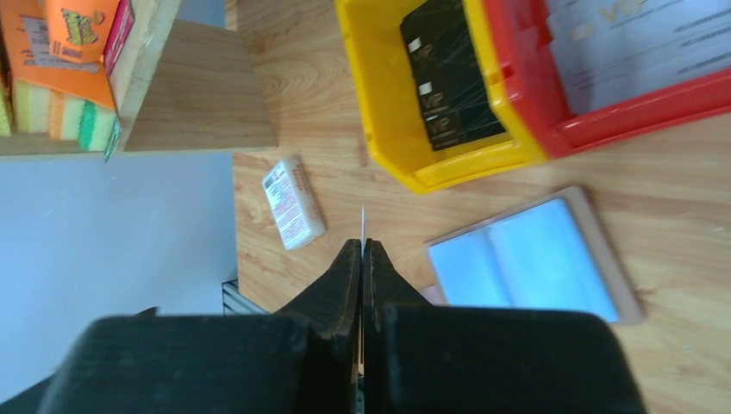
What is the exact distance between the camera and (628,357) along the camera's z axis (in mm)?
263

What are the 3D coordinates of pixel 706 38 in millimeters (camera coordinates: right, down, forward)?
(197, -95, 210)

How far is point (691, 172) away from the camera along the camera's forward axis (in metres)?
0.227

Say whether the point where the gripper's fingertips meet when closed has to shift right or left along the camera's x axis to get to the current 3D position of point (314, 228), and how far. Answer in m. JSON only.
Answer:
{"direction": "left", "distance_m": 0.055}

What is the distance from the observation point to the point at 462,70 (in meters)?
0.313

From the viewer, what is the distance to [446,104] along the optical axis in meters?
0.330

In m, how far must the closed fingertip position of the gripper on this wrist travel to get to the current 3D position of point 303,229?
0.336

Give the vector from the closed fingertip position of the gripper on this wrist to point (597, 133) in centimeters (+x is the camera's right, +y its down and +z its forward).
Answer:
(15.2, -6.2, 7.7)

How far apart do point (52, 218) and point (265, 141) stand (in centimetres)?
33.1

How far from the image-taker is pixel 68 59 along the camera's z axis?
0.322 meters

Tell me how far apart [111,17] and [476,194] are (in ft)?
1.099

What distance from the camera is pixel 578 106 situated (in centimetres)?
25.9

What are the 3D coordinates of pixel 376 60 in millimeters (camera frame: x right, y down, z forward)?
(13, -125, 320)

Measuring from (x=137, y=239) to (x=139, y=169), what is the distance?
118 mm

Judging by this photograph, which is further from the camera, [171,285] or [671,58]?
[171,285]

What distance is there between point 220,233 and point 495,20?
0.634m

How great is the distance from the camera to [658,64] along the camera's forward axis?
0.225 meters

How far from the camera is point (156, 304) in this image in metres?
0.657

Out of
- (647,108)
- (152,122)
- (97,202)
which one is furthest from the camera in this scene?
(97,202)

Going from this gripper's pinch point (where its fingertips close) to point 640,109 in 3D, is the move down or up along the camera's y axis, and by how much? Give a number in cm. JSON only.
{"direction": "up", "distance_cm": 7.2}

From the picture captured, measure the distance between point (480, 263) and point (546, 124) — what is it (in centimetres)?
14.1

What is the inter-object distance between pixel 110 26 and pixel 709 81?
411 mm

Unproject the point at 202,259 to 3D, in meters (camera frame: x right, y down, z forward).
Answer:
(-0.304, 0.103, 0.702)

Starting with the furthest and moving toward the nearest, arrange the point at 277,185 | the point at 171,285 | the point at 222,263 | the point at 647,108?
1. the point at 222,263
2. the point at 171,285
3. the point at 277,185
4. the point at 647,108

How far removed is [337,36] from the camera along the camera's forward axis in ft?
1.402

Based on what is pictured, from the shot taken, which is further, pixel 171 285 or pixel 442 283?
pixel 171 285

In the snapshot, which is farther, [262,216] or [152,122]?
[262,216]
